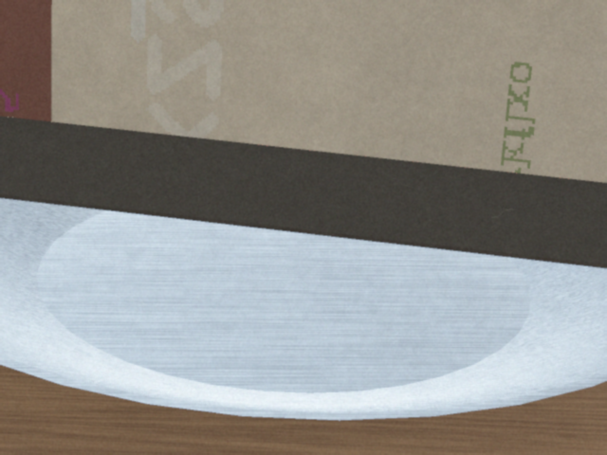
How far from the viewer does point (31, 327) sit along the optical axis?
455 mm

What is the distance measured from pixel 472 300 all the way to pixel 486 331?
20 millimetres

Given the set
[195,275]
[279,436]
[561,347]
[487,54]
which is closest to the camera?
[487,54]

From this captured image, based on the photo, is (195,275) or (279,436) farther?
(195,275)

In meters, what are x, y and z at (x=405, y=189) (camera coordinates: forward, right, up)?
(0.225, 0.013, 0.005)

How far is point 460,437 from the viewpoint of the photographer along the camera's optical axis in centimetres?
43.1

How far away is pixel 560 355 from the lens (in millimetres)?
449

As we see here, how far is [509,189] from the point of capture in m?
0.223

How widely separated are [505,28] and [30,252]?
1.010ft

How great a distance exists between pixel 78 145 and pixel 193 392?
0.658ft

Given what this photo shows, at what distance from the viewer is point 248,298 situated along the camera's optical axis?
0.487 meters

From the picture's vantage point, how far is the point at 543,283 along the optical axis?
1.652ft

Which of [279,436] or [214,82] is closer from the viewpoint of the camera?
[214,82]

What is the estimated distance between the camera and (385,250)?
0.523 metres

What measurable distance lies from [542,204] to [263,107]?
37 mm

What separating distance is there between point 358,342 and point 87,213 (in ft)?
0.359

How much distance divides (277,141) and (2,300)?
256 mm

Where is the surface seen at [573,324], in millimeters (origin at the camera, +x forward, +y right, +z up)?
(472, 71, -26)

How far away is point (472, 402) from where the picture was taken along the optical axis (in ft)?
1.308

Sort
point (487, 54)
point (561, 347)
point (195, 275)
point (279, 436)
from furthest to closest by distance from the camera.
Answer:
1. point (195, 275)
2. point (561, 347)
3. point (279, 436)
4. point (487, 54)

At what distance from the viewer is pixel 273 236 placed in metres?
0.528

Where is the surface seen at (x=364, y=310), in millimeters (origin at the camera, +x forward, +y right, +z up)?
(484, 16, -22)
